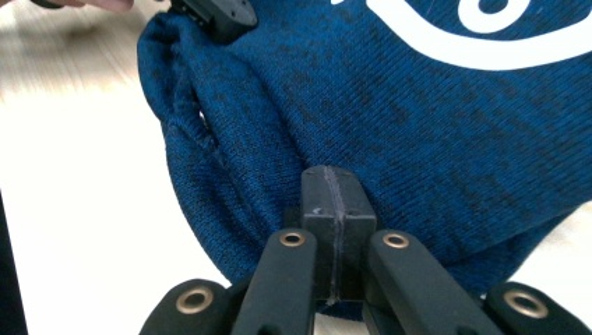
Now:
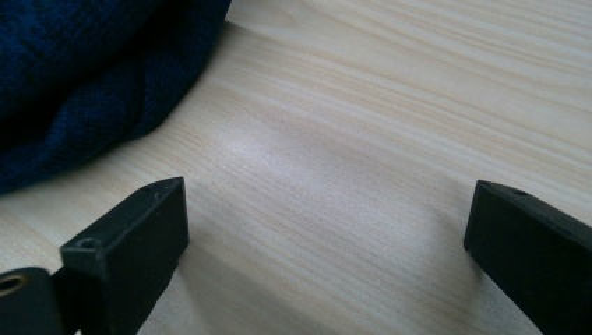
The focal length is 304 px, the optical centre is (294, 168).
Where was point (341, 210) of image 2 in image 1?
out of view
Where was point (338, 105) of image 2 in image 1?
out of view
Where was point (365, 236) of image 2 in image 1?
out of view
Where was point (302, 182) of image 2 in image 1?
out of view
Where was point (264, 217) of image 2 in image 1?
out of view
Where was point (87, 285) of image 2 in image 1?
on the gripper
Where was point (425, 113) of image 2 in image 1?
out of view
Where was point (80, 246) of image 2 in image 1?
on the gripper
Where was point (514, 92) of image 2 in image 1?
out of view
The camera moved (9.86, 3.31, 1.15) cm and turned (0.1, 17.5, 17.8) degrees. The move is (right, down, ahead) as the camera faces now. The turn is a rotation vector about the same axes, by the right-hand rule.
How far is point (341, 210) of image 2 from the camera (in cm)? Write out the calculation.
Same point in image 1: out of view, so can't triangulate
Depth ≈ 10.6 cm
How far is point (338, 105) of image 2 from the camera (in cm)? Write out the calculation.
Same point in image 1: out of view, so can't triangulate
Depth ≈ 12.7 cm
